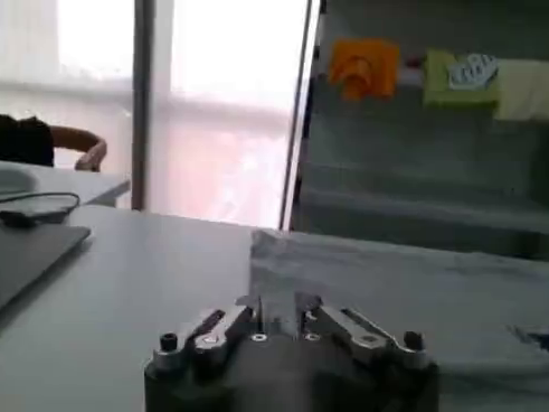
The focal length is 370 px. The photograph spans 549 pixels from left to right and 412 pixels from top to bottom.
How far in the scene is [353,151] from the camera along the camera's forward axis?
1.431 metres

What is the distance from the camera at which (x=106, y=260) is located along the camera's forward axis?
391mm

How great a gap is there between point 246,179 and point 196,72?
517 millimetres

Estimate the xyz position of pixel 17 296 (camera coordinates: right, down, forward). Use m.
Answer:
(-0.210, 0.073, 0.288)

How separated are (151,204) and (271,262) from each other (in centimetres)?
145.7

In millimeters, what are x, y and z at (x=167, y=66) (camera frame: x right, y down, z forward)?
(-471, -609, 1597)

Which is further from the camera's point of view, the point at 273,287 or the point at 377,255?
the point at 377,255

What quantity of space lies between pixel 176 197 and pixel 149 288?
1.446 metres

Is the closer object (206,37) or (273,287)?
(273,287)

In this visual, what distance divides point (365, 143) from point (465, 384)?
48.00 inches

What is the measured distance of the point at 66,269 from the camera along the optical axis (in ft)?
1.184

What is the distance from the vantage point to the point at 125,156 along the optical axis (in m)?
1.716

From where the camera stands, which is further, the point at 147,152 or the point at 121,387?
the point at 147,152

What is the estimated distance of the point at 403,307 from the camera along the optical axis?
0.378 meters

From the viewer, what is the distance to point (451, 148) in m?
1.421

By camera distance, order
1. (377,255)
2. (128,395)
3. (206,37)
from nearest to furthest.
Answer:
(128,395)
(377,255)
(206,37)

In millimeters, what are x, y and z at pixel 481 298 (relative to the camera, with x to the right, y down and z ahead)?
(232, 104, 422)

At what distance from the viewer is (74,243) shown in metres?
0.390

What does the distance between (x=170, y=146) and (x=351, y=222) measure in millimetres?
880

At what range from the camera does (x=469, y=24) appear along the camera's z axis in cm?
133.7

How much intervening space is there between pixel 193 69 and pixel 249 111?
30.2 centimetres

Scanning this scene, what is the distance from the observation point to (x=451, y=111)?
4.539 ft

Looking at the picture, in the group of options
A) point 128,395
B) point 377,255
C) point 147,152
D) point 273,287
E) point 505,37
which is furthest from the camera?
point 147,152
